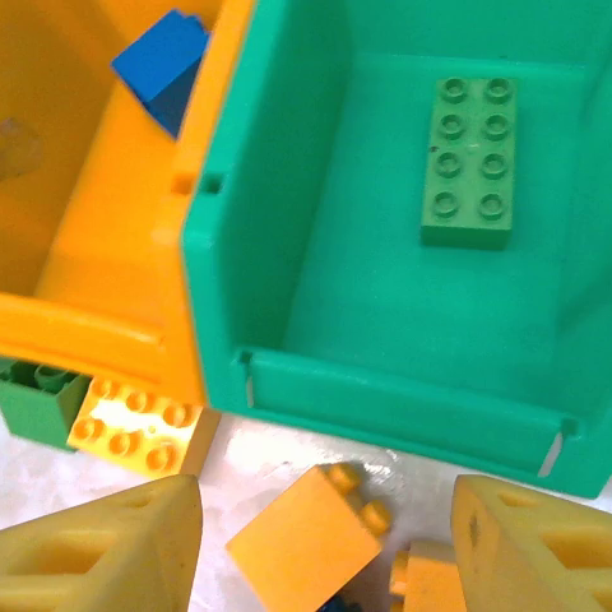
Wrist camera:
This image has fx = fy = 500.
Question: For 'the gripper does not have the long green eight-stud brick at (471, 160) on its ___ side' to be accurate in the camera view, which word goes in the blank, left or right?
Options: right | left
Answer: left

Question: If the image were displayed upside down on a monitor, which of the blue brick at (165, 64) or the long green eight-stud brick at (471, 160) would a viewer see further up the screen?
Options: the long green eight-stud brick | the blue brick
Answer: the long green eight-stud brick

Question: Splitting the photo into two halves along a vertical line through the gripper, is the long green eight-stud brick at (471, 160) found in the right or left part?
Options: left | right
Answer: right

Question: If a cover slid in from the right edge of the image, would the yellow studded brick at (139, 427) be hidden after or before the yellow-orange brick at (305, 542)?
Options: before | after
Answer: after

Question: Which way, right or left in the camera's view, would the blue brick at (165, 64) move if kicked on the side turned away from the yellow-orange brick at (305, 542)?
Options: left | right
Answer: right

